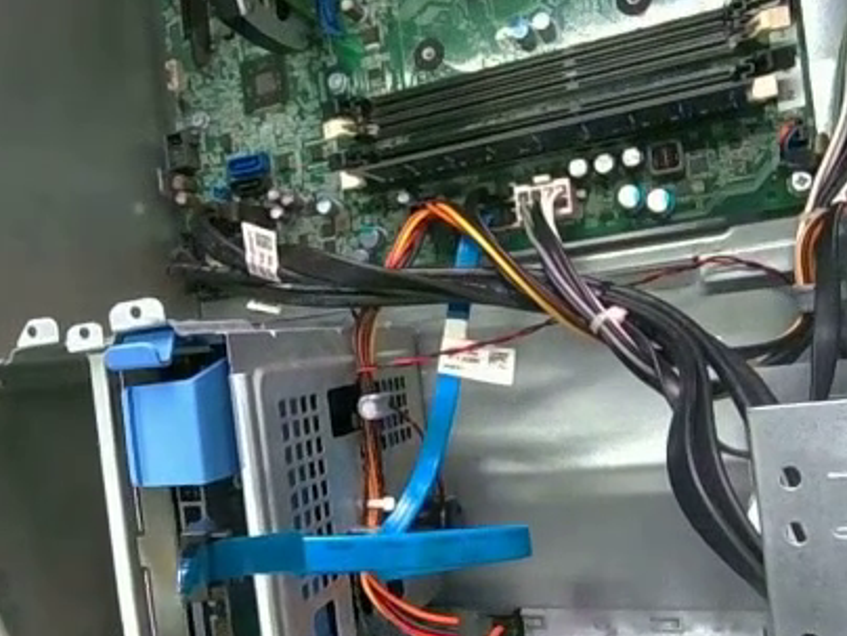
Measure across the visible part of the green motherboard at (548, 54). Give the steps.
Real size ≈ 24.7 cm
Endpoints: (170, 54), (801, 54)
Size in pixels = 801 - 170 = 631 px
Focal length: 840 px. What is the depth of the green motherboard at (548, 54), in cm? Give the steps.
Depth = focal length × real size / size in pixels = 840 × 24.7 / 631 = 32.9 cm
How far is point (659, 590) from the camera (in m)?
0.31
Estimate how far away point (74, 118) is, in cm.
30.5
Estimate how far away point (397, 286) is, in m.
0.27
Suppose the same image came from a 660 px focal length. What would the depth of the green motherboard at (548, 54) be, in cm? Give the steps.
Depth = focal length × real size / size in pixels = 660 × 24.7 / 631 = 25.8 cm
